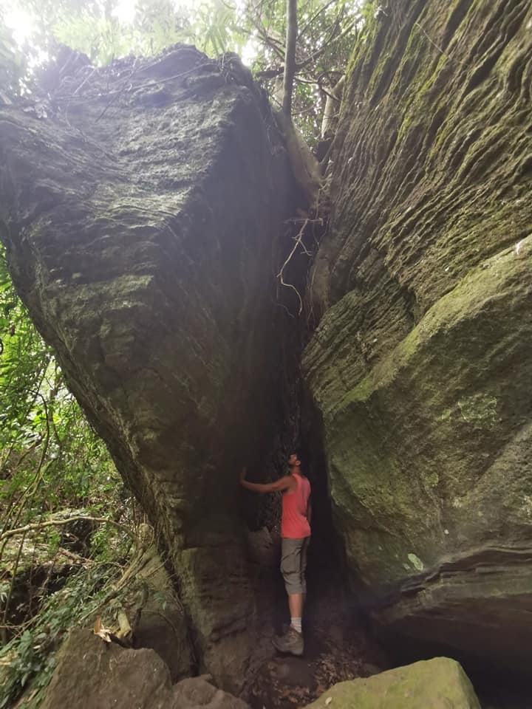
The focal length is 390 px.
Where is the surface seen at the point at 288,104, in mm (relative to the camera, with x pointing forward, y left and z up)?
(6594, -381, 4232)

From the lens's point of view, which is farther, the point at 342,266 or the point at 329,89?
the point at 329,89

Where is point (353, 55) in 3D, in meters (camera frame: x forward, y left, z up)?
(5.73, -1.29, 4.41)

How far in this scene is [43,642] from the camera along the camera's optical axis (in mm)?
4137

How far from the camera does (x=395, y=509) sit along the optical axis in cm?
390

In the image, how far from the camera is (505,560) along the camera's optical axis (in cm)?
311

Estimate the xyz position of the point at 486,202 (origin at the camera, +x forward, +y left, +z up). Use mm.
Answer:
(3404, -1927, 1327)

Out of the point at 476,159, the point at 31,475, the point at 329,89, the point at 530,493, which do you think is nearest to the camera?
the point at 530,493

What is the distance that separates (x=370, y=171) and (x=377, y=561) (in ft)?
15.4

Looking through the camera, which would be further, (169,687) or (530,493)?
(169,687)

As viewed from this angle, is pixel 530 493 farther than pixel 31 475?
No

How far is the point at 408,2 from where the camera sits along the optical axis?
15.1 ft

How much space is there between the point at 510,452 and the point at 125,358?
11.5 ft

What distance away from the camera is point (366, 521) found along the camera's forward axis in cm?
428

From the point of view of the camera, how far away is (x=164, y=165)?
477cm

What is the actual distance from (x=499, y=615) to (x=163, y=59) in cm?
780

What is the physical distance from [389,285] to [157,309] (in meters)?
2.58

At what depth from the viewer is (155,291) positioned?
399cm

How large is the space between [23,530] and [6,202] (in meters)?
4.13

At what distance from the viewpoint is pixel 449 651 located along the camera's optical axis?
14.4ft

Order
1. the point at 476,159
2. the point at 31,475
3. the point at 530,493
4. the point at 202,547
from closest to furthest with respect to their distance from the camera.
1. the point at 530,493
2. the point at 476,159
3. the point at 202,547
4. the point at 31,475

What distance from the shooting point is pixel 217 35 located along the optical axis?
17.9 ft

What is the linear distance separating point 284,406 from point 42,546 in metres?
5.24
